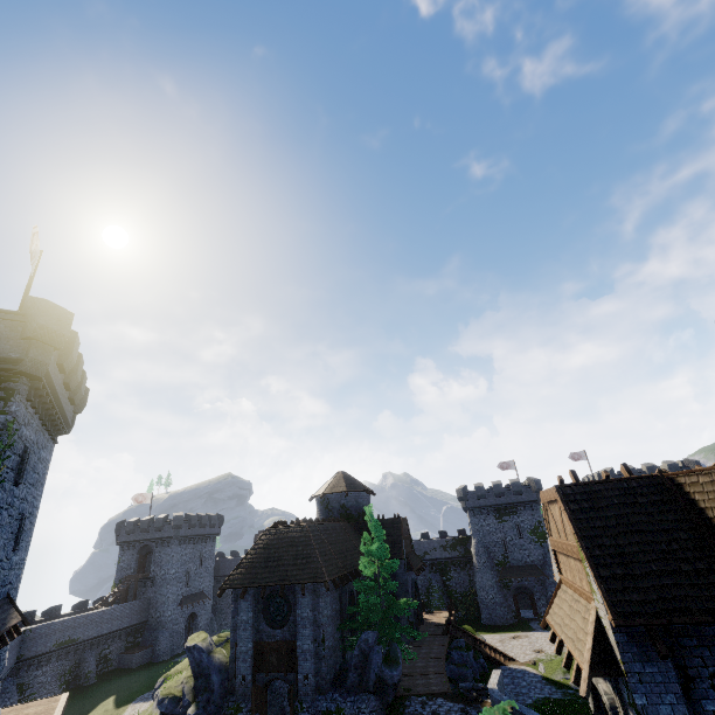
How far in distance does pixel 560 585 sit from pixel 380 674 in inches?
472

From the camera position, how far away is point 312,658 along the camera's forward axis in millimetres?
20764

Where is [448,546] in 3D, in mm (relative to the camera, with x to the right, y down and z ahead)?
(13609, 28444, 56454)

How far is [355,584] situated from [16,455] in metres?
19.3

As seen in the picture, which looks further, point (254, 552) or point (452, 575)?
point (452, 575)

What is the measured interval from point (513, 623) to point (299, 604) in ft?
133

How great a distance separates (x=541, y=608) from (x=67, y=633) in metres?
55.9

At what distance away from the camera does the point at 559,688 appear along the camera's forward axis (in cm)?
2432

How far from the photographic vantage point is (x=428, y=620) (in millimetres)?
35466

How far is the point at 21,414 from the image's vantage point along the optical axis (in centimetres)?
1544

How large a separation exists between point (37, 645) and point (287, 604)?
3531 cm

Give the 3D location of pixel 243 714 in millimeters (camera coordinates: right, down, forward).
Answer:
(-6170, 19364, 20383)

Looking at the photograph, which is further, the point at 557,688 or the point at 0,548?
the point at 557,688

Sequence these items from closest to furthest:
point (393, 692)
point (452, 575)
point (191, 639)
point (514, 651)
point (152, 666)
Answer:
point (393, 692)
point (191, 639)
point (514, 651)
point (152, 666)
point (452, 575)

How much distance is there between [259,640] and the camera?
870 inches

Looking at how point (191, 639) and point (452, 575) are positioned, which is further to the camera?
point (452, 575)

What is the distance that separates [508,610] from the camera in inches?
1937

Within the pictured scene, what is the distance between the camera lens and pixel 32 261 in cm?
1743

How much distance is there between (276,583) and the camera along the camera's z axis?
22467 mm

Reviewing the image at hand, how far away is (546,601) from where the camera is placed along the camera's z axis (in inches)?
1921

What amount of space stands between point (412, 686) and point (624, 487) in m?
18.7

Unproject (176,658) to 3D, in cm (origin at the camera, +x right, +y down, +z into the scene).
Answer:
(-2284, 3814, 4754)

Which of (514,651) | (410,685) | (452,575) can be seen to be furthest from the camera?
(452,575)
